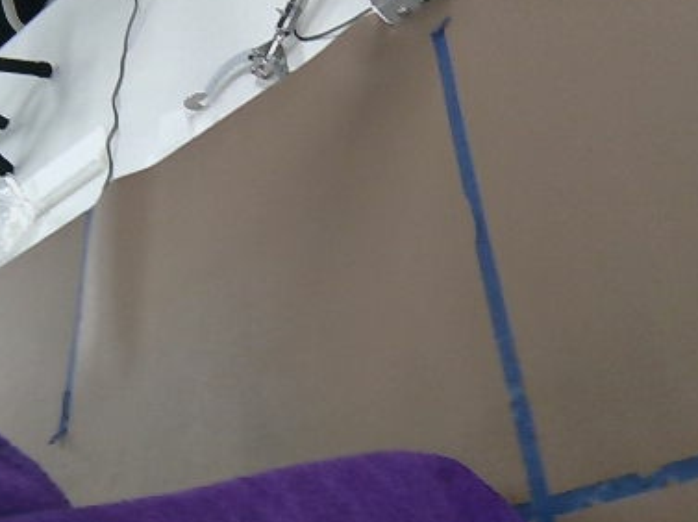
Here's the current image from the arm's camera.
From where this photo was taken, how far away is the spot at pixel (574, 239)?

Approximately 47.8 cm

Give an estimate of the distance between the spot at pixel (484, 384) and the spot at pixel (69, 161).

Approximately 82.2 cm

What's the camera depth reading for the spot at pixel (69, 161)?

Approximately 113.1 cm

